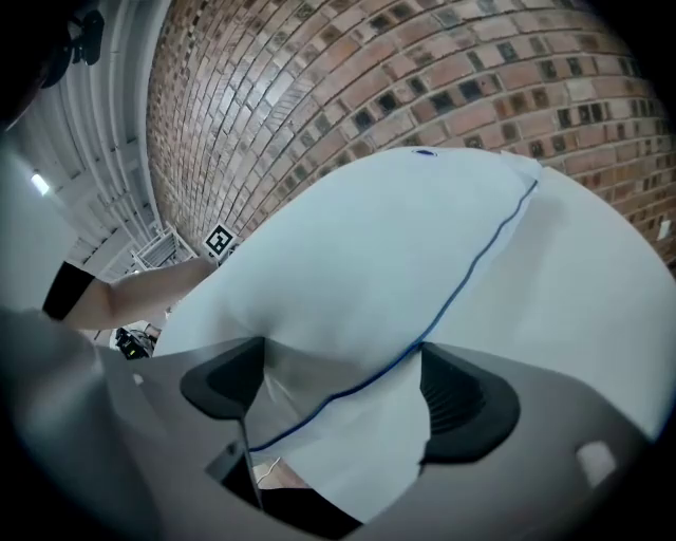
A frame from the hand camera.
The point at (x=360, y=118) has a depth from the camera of 12.4 inches.
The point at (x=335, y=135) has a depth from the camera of 14.5 inches.
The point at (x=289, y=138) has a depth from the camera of 16.2 inches.
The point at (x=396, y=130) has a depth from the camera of 12.1 inches.
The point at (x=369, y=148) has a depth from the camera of 14.3 inches.
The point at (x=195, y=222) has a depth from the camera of 43.3 inches.
